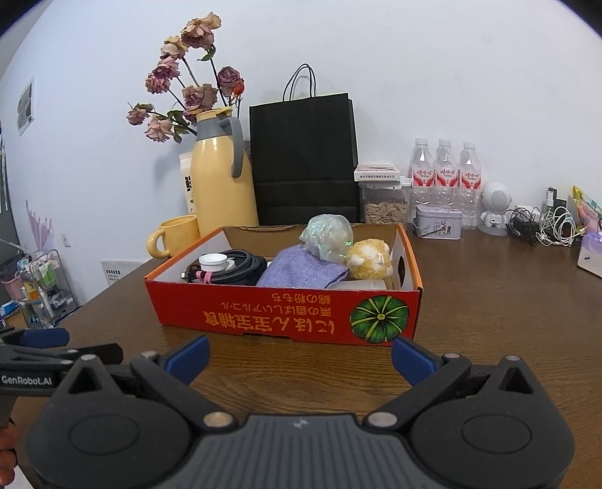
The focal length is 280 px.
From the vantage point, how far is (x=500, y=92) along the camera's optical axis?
0.473 m

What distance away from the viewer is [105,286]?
123.5cm

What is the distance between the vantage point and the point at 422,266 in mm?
457

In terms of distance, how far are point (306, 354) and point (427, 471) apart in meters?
0.254

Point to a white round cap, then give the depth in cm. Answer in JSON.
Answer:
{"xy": [215, 260], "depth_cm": 38.1}

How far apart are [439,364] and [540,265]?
1.765ft

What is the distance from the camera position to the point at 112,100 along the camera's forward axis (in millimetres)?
772

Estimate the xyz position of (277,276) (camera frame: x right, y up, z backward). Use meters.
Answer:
(-0.032, -0.006, -0.367)

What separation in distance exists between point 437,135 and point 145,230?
1063 mm

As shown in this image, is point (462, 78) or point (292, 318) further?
point (462, 78)

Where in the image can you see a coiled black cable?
(235,268)

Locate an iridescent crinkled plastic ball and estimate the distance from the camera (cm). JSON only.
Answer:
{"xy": [327, 236], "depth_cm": 34.0}

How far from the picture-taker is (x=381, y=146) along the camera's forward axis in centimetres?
64.7

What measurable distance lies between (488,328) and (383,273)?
0.153m

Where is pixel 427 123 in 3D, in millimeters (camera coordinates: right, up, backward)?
(317, 374, -584)

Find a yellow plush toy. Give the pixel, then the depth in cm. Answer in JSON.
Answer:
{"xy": [371, 257], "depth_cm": 32.2}

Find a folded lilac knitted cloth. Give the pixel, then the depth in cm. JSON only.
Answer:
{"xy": [301, 268], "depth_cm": 34.5}

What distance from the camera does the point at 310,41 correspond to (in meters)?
0.561

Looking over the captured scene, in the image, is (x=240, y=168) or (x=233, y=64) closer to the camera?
(x=240, y=168)

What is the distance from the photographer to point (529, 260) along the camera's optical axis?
43.7 centimetres

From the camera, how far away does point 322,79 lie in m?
0.607

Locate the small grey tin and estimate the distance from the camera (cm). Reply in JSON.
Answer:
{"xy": [438, 221], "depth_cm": 55.9}

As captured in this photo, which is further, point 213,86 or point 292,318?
point 213,86
